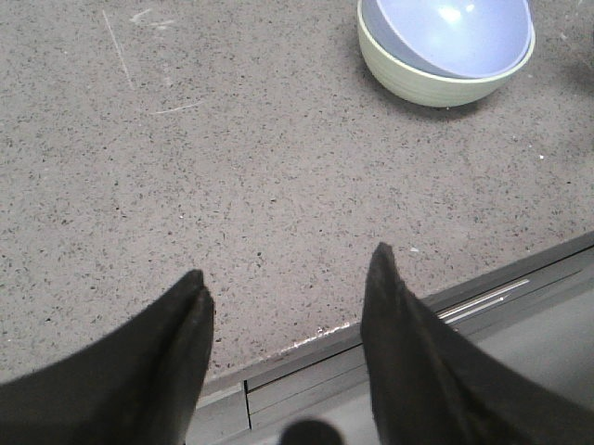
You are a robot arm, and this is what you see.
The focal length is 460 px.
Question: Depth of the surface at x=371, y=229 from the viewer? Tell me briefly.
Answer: Looking through the camera, the surface at x=371, y=229 is about 0.313 meters away.

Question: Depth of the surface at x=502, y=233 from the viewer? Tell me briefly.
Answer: Looking through the camera, the surface at x=502, y=233 is about 0.317 meters away.

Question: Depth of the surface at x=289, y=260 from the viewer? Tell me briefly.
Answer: Looking through the camera, the surface at x=289, y=260 is about 0.298 meters away.

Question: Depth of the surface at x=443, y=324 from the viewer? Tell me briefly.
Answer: Looking through the camera, the surface at x=443, y=324 is about 0.090 meters away.

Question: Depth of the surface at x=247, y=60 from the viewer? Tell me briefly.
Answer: Looking through the camera, the surface at x=247, y=60 is about 0.385 meters away.

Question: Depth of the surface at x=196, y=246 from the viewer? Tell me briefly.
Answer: Looking through the camera, the surface at x=196, y=246 is about 0.299 meters away.

